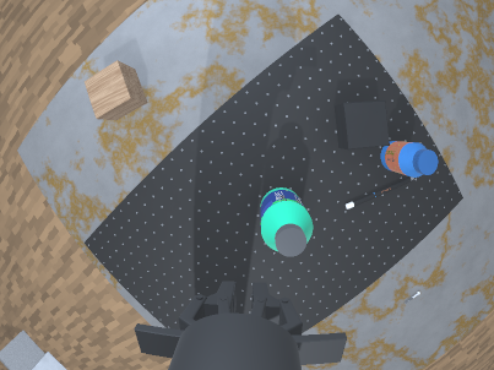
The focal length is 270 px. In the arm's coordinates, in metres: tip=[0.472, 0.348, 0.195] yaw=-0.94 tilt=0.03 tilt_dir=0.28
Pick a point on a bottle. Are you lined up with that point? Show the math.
Bottle: at (286, 222)
Where the gripper would land: (251, 215)
Gap right in the image ≈ 0.037 m
Gap up in the image ≈ 0.027 m (measured in the arm's xy plane; from this camera angle, the point appears below the landing spot)
Image right, in the arm's axes = (cos(yaw), sin(yaw)) = (cos(-0.94), sin(-0.94)) = (0.590, -0.808)
Image up, in the arm's axes = (-sin(yaw), cos(yaw)) = (0.808, 0.590)
Move = gap right * image right + gap up * image up = 0.037 * (0.590, -0.808) + 0.027 * (0.808, 0.590) = (0.044, -0.014) m
Goal = tip + move = (0.472, 0.348) + (0.044, -0.014) = (0.516, 0.334) m
Length of the move = sqrt(0.044^2 + (-0.014)^2) = 0.046 m
Lined up (within 0.02 m)? 0.046 >= 0.02, so no
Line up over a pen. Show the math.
Pen: at (379, 192)
Where the gripper would land: (251, 215)
Gap right in the image ≈ 0.184 m
Gap up in the image ≈ 0.037 m
Image right, in the arm's axes = (cos(yaw), sin(yaw)) = (cos(-0.94), sin(-0.94)) = (0.590, -0.808)
Image up, in the arm's axes = (-sin(yaw), cos(yaw)) = (0.808, 0.590)
Move = gap right * image right + gap up * image up = 0.184 * (0.590, -0.808) + 0.037 * (0.808, 0.590) = (0.138, -0.127) m
Goal = tip + move = (0.472, 0.348) + (0.138, -0.127) = (0.610, 0.221) m
Length of the move = sqrt(0.138^2 + (-0.127)^2) = 0.188 m
Lined up before the move (within 0.02 m)? 0.188 >= 0.02, so no
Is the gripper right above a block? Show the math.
Block: at (115, 91)
Where the gripper would land: (251, 215)
Gap right in the image ≈ -0.172 m
Gap up in the image ≈ 0.169 m
Image right, in the arm's axes = (cos(yaw), sin(yaw)) = (cos(-0.94), sin(-0.94)) = (0.590, -0.808)
Image up, in the arm's axes = (-sin(yaw), cos(yaw)) = (0.808, 0.590)
Move = gap right * image right + gap up * image up = -0.172 * (0.590, -0.808) + 0.169 * (0.808, 0.590) = (0.035, 0.239) m
Goal = tip + move = (0.472, 0.348) + (0.035, 0.239) = (0.507, 0.587) m
Length of the move = sqrt(0.035^2 + 0.239^2) = 0.242 m
Lined up (within 0.02 m)? 0.242 >= 0.02, so no
